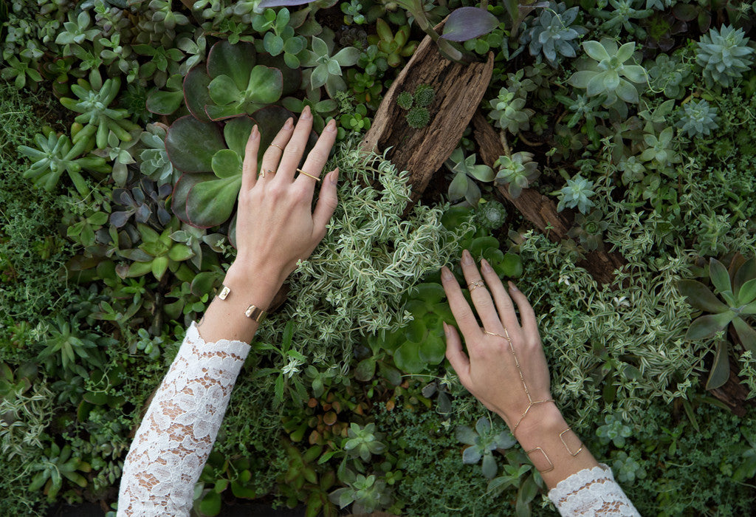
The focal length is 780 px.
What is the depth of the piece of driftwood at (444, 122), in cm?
79.2
